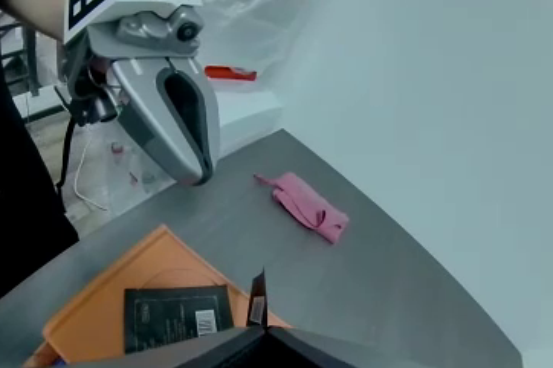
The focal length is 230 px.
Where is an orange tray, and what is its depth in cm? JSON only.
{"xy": [104, 304], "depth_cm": 15.4}
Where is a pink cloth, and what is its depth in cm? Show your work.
Position in the image: (309, 206)
Edges: (273, 179), (341, 234)
Apparent size = √((341 - 273)² + (234 - 179)²) = 87 px
Real size ≈ 16.1 cm
Depth = focal length · real size / apparent size = 230 · 16.1 / 87 = 42.6 cm
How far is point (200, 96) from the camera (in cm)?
17.8
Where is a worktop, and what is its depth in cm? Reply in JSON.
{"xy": [394, 280], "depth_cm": 43.4}
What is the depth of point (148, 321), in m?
0.163
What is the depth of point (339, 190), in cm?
54.3
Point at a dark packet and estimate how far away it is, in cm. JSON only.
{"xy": [165, 318], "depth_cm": 17.0}
